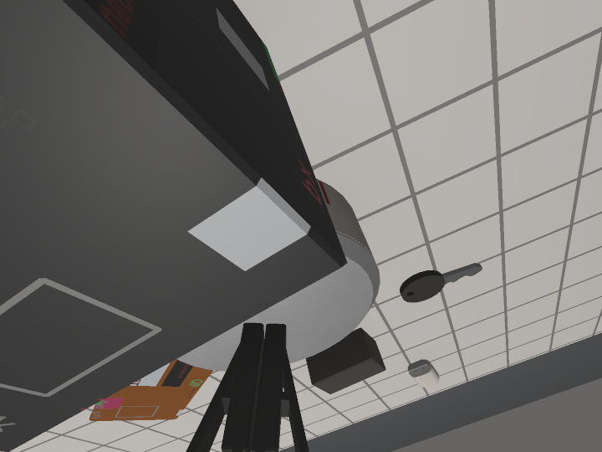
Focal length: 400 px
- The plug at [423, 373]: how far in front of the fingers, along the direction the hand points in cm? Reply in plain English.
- Estimated 8.2 centimeters.
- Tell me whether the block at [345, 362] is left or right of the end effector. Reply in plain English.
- That's right.
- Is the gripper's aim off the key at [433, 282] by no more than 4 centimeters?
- no
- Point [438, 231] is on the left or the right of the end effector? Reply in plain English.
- The answer is right.
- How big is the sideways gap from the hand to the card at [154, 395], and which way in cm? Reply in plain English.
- Estimate: 7.7 centimeters to the left.
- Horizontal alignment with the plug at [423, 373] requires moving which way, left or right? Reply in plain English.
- I'd say right.
